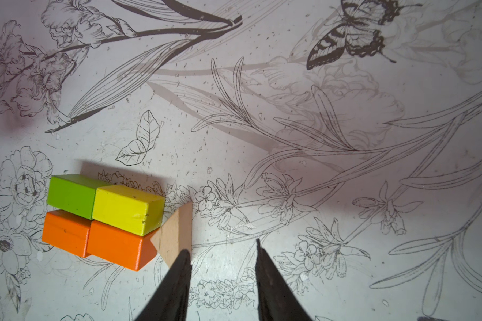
**Question:** When the yellow brick at [129, 209] is dragged toward the photo's centre, which side of it leads, right or left? Return JSON.
**Answer:** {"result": "right"}

**Question:** Suppose the green brick at [72, 192] moved straight down the image without any sideways drift. Would it end up in the left half of the frame? Return JSON.
**Answer:** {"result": "yes"}

**Question:** If the robot shifts sideways to the camera's right, does it go toward or away from the yellow brick at [129, 209]? Return JSON.
**Answer:** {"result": "away from"}

